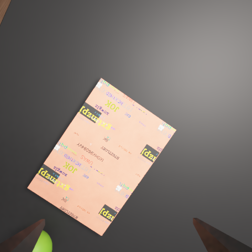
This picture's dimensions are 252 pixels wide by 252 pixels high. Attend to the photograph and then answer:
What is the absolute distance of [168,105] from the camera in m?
0.381

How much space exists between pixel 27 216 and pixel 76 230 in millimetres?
90

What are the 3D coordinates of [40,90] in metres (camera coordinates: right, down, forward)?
(-0.143, -0.060, 0.363)

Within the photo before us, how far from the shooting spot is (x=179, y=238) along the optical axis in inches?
15.78

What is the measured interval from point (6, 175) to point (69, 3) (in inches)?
12.16

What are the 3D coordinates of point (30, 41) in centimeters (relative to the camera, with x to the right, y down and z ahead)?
(-15.7, -14.0, 35.6)

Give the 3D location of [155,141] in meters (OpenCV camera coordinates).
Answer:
(0.049, 0.026, 0.375)

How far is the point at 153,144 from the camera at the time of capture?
37.5cm

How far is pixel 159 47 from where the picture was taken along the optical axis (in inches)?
14.68

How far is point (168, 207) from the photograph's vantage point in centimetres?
39.5

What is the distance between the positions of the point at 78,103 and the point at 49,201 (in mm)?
174

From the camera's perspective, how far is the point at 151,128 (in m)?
0.373

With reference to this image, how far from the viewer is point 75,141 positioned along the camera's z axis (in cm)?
36.5

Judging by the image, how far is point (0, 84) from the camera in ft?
1.172

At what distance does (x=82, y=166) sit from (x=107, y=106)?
109 millimetres

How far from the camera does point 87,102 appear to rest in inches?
14.24

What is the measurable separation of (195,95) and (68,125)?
0.222 meters
